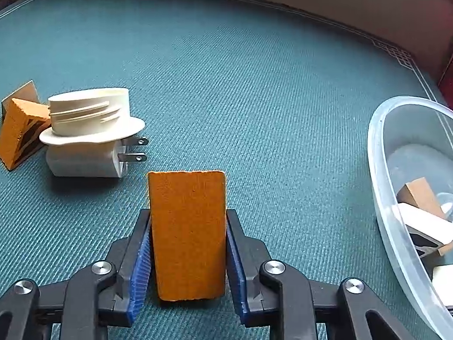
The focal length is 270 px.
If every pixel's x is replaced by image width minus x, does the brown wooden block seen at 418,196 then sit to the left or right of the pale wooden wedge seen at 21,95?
Left.
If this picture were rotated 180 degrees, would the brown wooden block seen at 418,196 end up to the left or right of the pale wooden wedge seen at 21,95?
Left.
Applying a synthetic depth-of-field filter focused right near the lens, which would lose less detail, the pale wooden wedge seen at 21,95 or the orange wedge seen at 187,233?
The orange wedge.
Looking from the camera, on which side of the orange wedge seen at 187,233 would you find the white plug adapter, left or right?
Left.
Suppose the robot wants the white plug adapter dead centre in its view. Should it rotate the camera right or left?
Left.
